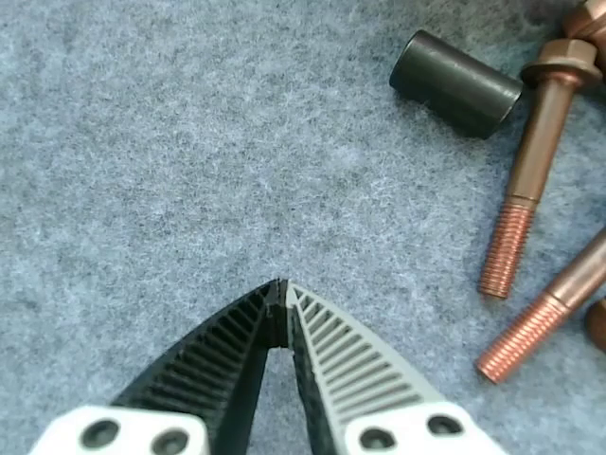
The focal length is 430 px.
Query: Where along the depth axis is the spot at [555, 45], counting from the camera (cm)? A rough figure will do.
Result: Approximately 12 cm
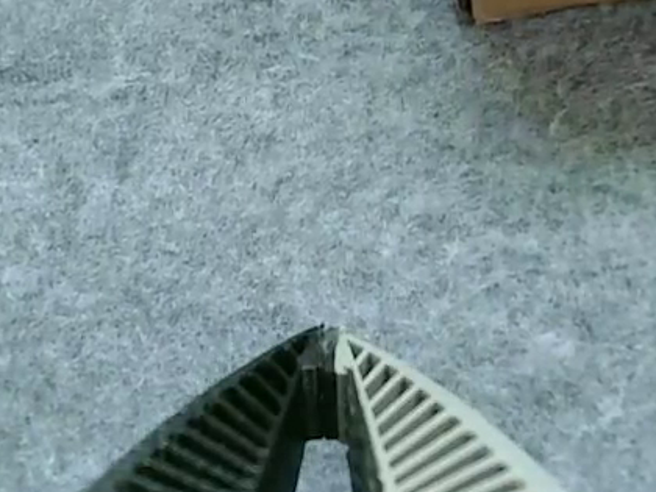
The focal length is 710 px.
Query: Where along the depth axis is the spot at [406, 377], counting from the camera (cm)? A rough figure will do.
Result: Approximately 11 cm
